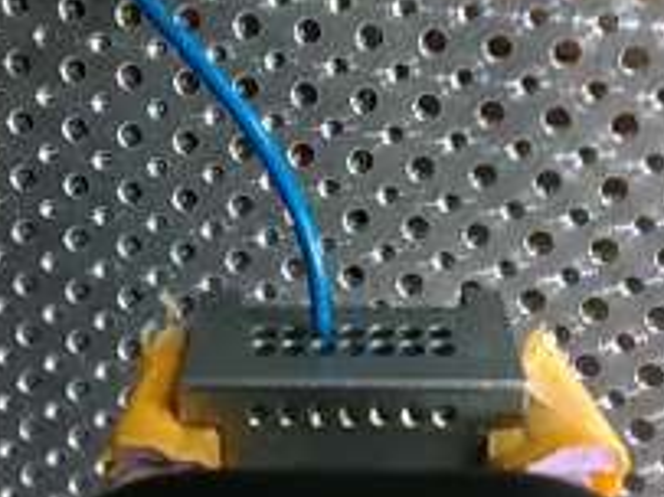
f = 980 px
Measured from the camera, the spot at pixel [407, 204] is 32.0cm away.
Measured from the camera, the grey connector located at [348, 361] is 12.8cm away.
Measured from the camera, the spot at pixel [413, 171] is 31.9cm away.
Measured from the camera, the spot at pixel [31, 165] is 34.6cm away.
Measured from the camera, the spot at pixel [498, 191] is 31.2cm away.
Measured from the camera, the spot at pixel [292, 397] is 12.6cm away.
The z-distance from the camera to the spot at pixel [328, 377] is 12.6cm.
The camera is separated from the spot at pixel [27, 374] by 37.4cm.
